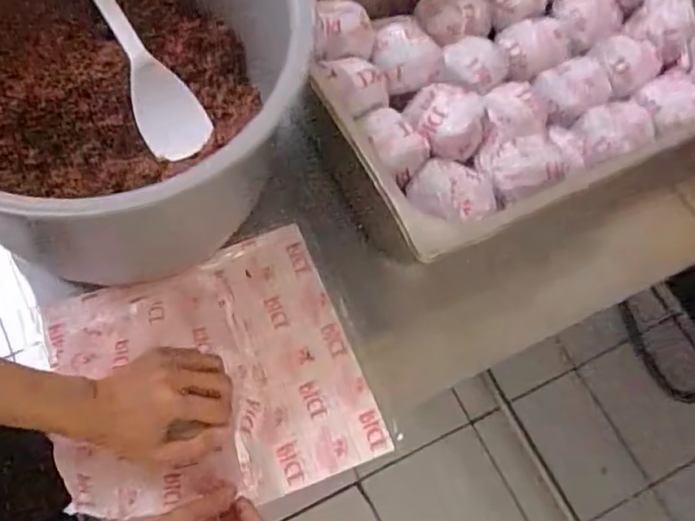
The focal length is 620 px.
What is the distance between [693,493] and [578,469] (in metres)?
0.236

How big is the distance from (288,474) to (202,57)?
1.392 ft

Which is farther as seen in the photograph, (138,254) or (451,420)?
(451,420)

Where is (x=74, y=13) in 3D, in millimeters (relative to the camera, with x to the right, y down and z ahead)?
(-271, -244, 591)

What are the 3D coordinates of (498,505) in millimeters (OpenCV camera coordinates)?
(338, 571, 1487)

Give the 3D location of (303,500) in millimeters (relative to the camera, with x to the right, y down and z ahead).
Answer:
(-105, 535, 1364)

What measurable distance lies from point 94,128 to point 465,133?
362mm

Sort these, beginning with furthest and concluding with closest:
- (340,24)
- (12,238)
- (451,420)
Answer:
(451,420) → (340,24) → (12,238)

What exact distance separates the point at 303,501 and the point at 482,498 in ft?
1.431

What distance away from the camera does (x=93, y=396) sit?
484 mm

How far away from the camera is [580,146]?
2.351 feet

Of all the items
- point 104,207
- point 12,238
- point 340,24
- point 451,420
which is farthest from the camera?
point 451,420

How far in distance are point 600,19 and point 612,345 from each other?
3.326 ft

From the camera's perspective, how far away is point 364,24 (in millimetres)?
623

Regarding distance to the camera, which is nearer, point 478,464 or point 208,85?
point 208,85

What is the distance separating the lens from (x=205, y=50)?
0.635m

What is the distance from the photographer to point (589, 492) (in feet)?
5.191

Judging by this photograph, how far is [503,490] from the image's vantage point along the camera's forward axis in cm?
149.9

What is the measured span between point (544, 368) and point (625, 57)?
1.025 meters

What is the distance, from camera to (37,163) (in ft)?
1.914

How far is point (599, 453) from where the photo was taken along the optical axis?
1.612 m

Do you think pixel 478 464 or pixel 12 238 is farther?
pixel 478 464

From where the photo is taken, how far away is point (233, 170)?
2.005 feet
